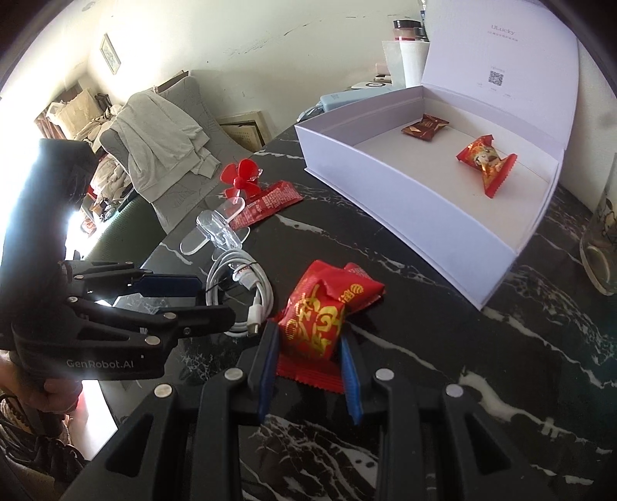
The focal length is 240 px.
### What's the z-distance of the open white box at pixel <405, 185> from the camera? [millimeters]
I'd estimate 132 millimeters.

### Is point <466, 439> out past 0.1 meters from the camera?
no

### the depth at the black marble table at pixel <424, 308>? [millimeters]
Approximately 140 millimeters.

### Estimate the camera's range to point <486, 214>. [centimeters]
Point <486, 214> sits about 16.1 centimeters away.

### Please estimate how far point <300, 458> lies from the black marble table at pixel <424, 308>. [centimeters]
Somewhere around 12.2 centimeters.

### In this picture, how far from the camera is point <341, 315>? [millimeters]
Around 111 millimeters.

